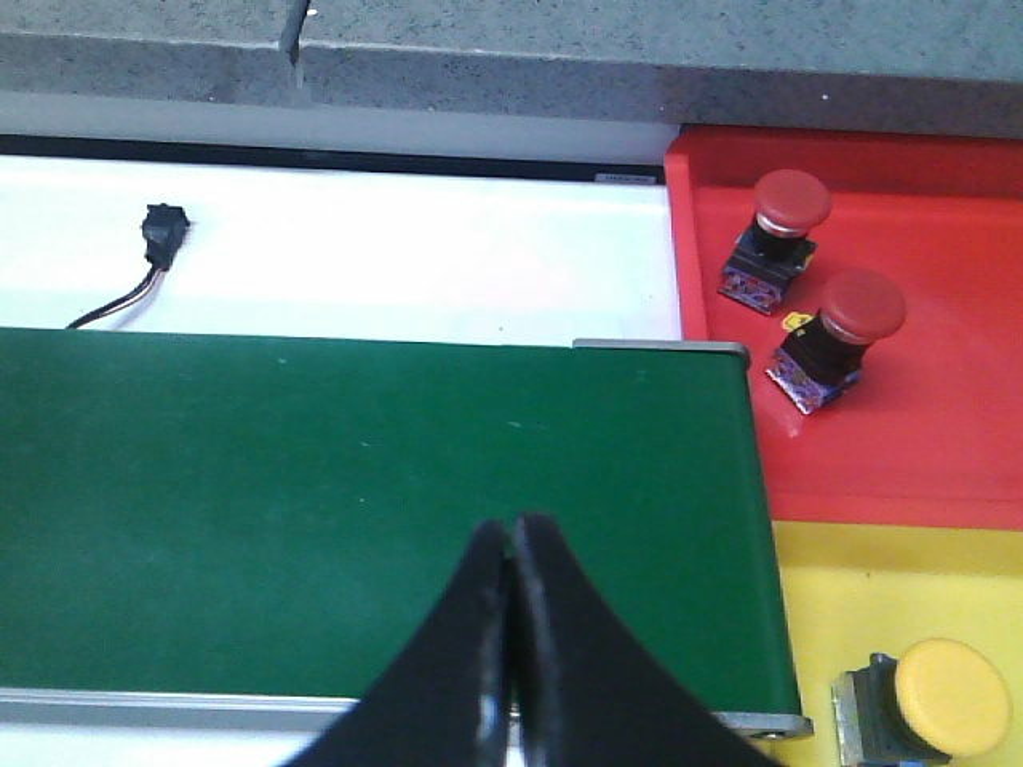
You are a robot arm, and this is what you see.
The span of the red button at x=793, y=200 from edge to edge is 4cm.
The yellow tray at x=868, y=587 lies at roughly 36cm from the camera.
The red button at x=793, y=200 lies at roughly 39cm from the camera.
Seen from the camera, of the smooth yellow plastic button at x=950, y=691 and the red tray at x=918, y=446 the further one is the red tray.
Measured point to point, the yellow tray at x=868, y=587 and the smooth yellow plastic button at x=950, y=691 are 10cm apart.
